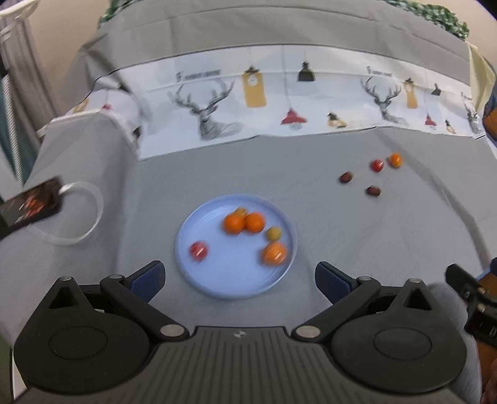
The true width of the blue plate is 20.2 centimetres.
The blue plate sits 36.8 centimetres from the camera.
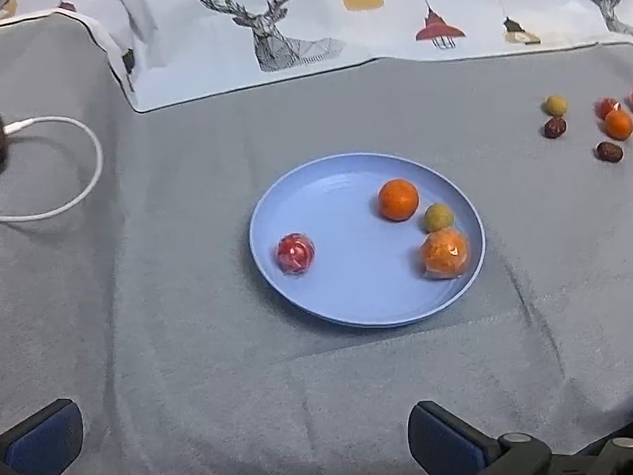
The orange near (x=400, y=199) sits 42.5 centimetres from the camera.
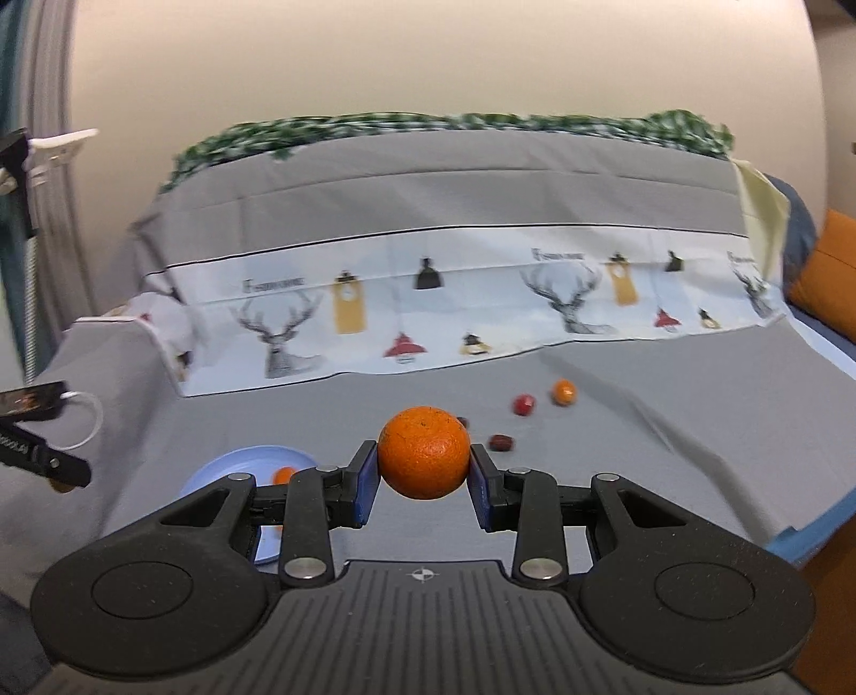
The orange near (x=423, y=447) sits 12.5 centimetres from the camera.
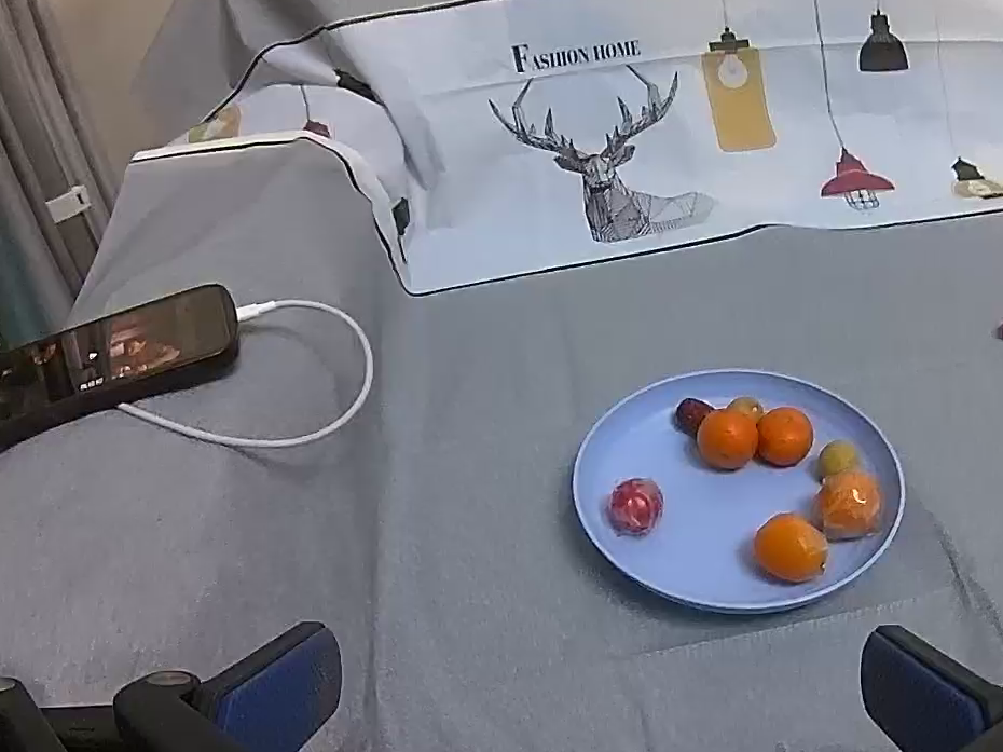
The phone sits 37.8 centimetres from the camera.
